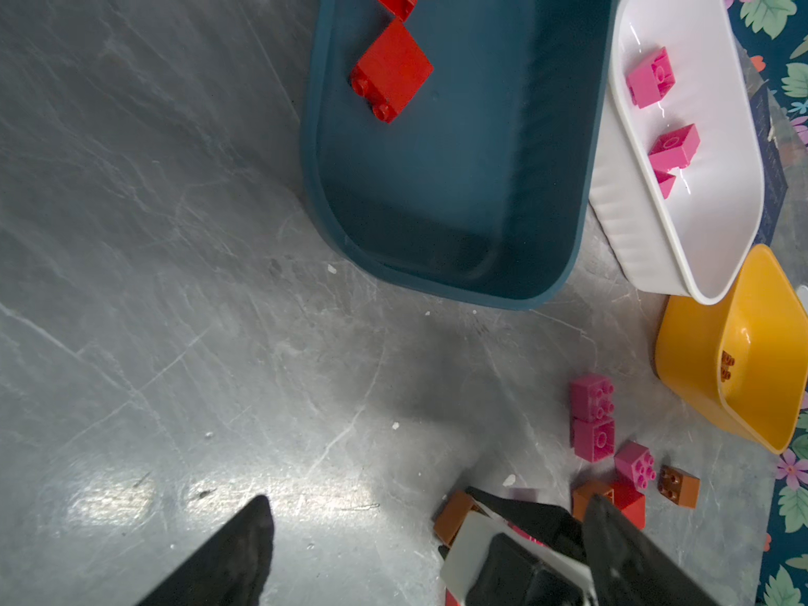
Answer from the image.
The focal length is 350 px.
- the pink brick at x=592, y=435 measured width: 4.0cm
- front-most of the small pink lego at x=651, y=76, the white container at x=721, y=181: the small pink lego
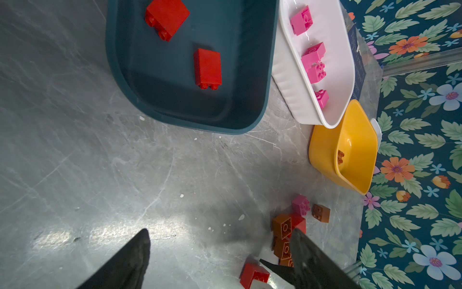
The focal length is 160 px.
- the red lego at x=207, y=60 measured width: 3.4cm
